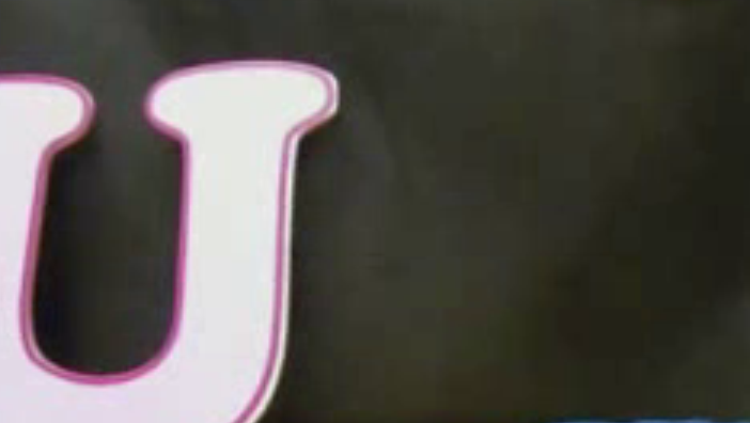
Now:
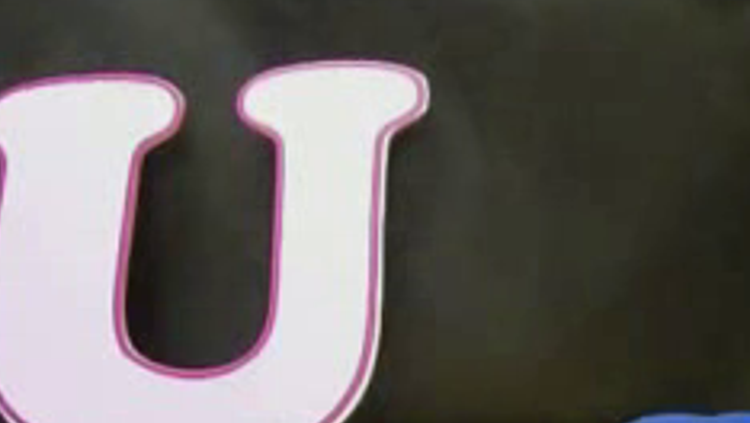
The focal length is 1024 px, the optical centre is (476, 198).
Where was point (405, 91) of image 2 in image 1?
[315, 91]
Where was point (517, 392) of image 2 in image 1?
[425, 399]
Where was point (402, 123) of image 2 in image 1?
[311, 124]
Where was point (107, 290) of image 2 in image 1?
[14, 293]
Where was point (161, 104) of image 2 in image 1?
[71, 105]
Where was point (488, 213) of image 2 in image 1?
[398, 215]
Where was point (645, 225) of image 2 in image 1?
[558, 228]
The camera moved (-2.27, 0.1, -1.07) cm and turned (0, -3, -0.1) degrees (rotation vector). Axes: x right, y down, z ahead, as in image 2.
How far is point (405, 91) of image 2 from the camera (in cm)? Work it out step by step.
Match in image 1: (315, 91)
Lens distortion: too large to triangulate
Depth ≈ 63.1 cm
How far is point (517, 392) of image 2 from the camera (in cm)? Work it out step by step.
Match in image 1: (425, 399)
Lens distortion: too large to triangulate
Depth ≈ 64.8 cm
